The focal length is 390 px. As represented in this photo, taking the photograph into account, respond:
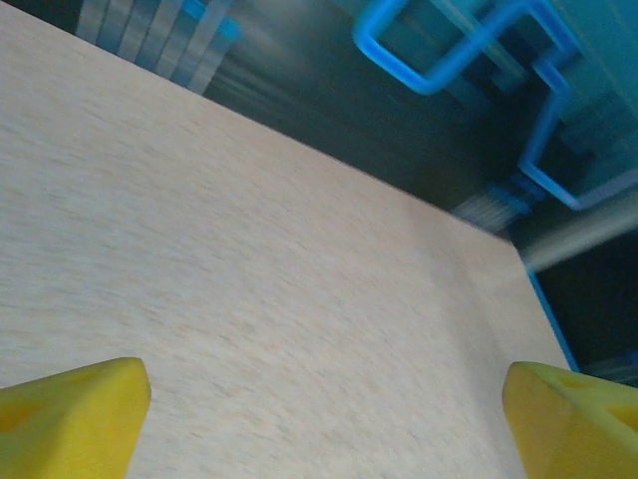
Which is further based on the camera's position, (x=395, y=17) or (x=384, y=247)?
(x=384, y=247)

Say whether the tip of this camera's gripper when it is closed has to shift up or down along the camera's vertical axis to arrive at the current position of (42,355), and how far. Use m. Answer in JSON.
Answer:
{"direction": "down", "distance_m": 0.036}

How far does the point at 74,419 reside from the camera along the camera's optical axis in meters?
0.069

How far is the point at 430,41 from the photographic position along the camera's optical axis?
0.430 meters

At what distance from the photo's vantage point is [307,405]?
32.6 cm

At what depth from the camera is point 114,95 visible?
362mm

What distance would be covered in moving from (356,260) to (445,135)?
23.5 centimetres

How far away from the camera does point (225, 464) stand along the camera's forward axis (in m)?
0.263

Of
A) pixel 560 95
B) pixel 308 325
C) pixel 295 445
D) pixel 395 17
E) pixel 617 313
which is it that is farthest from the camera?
pixel 617 313

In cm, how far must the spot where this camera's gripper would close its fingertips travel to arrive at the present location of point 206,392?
21.8

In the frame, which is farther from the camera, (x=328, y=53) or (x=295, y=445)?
(x=328, y=53)

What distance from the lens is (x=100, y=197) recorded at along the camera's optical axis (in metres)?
0.303

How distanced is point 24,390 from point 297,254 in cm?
33.8

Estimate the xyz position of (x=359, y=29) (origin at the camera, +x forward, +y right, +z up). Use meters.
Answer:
(0.407, 0.043, 0.221)

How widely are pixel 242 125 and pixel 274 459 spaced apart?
350mm

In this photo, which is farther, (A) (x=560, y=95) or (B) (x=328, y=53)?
(A) (x=560, y=95)

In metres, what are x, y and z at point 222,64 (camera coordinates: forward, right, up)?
(0.416, -0.104, 0.188)

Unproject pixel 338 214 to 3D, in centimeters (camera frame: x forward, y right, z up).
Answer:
(49.2, 2.5, 3.1)

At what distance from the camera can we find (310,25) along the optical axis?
396 millimetres

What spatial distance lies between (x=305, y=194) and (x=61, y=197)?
0.256 m

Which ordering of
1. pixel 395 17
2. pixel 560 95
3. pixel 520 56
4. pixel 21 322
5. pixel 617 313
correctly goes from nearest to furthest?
pixel 21 322 → pixel 395 17 → pixel 520 56 → pixel 560 95 → pixel 617 313

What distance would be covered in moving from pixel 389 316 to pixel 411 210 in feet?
0.756

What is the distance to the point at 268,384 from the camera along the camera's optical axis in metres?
0.314

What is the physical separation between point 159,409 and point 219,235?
15.7 centimetres

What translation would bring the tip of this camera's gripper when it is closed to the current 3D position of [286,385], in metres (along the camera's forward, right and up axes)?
(0.230, -0.028, -0.088)

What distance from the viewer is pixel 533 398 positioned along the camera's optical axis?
82 millimetres

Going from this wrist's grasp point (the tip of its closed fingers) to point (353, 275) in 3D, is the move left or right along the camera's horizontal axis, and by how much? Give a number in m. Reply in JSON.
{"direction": "right", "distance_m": 0.038}
